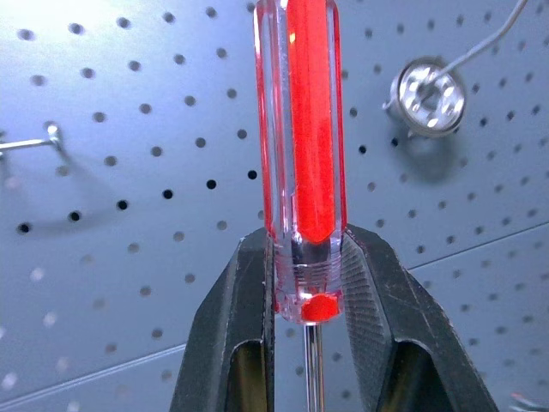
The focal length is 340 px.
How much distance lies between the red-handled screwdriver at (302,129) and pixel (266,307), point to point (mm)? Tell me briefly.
roughly 47 mm

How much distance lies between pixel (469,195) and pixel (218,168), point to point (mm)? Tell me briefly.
roughly 190 mm

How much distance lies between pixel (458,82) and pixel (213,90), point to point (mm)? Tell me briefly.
roughly 164 mm

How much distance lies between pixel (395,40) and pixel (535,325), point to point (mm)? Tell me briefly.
roughly 252 mm

